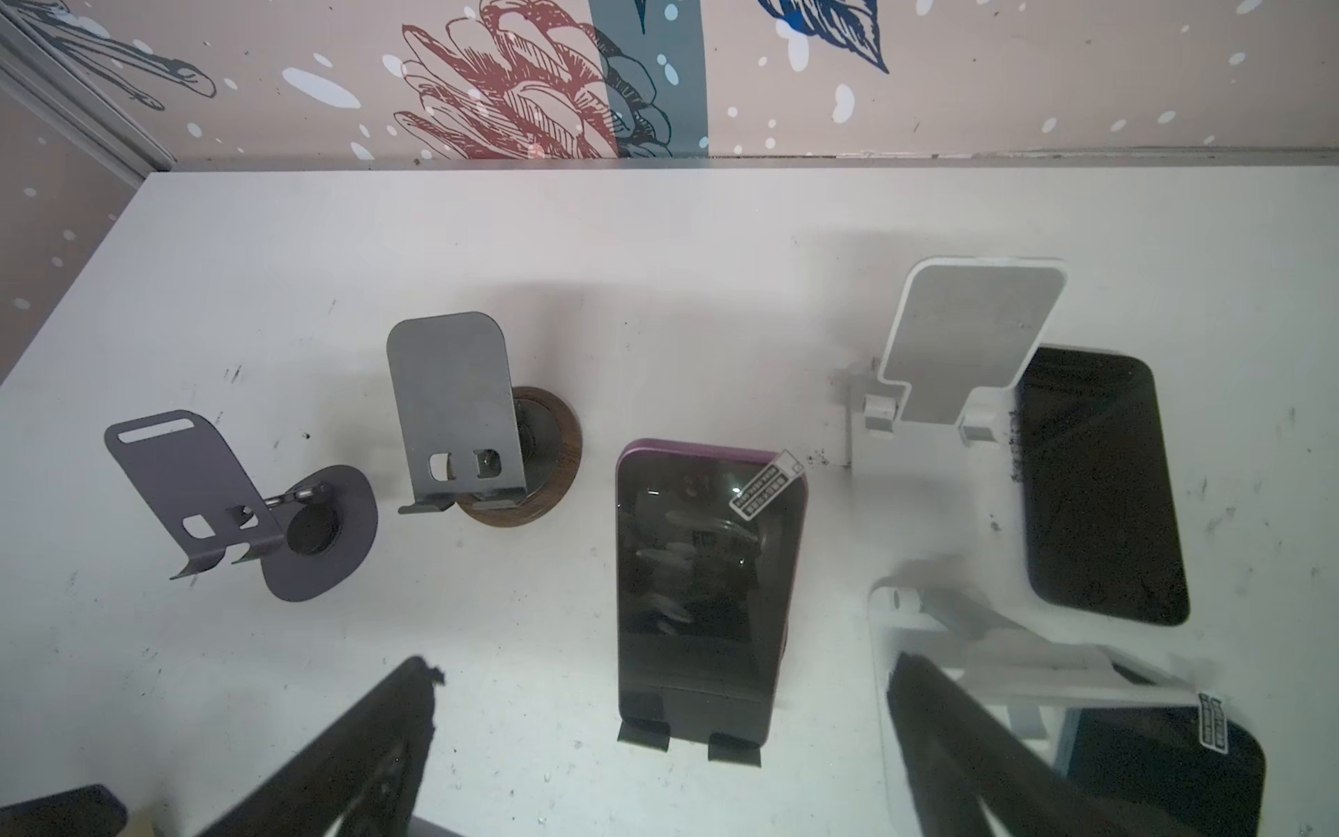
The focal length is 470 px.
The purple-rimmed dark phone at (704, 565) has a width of 3 in.
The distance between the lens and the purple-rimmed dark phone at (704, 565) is 7 in.
